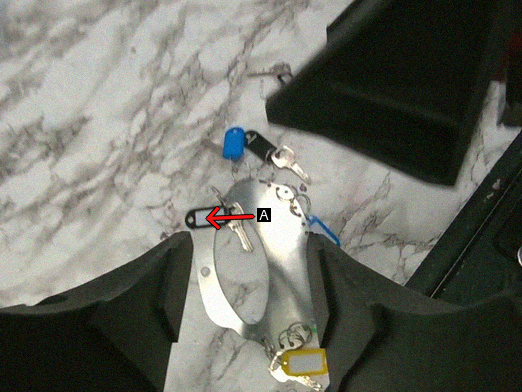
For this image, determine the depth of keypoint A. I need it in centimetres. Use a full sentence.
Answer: Looking through the camera, keypoint A is about 32.9cm away.
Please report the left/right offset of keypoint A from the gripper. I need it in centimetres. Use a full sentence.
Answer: To be in line with keypoint A, the fingertips should slide 5.0cm to the left.
